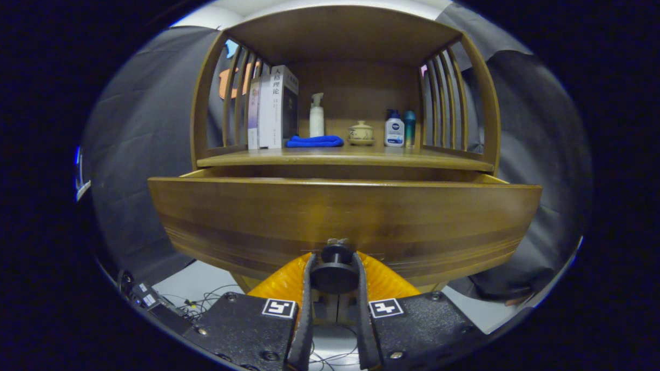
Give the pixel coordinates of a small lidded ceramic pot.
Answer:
(360, 132)

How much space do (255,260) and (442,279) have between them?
0.737ft

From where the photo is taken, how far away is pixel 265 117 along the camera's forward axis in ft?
1.315

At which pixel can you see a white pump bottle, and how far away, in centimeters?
(316,116), 50.0 centimeters

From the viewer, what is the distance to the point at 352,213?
0.443 feet

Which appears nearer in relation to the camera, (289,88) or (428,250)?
(428,250)

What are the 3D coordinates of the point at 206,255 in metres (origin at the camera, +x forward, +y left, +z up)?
(0.161, 0.159, -0.101)

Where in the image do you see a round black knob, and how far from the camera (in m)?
[335,270], 0.103 m

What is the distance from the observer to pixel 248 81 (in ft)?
1.194

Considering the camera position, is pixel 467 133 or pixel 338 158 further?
pixel 467 133

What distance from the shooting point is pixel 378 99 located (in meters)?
0.501

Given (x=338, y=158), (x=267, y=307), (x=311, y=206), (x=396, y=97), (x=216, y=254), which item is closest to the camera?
(x=267, y=307)

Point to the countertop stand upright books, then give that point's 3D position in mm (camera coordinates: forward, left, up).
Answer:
(272, 107), at (389, 148, 228)

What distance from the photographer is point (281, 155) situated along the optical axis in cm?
25.4

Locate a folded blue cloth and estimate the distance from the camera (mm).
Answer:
[314,141], 427 mm

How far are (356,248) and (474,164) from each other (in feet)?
0.804

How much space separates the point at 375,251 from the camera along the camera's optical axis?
0.142m

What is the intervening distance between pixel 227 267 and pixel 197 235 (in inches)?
2.26

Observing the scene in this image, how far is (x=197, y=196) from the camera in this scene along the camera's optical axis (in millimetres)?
141

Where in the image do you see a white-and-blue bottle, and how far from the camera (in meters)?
(394,130), 0.496 meters

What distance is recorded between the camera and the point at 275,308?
5.7 cm

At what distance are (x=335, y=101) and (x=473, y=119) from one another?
0.766 metres

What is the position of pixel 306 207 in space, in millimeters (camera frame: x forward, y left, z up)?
(136, 19, -20)
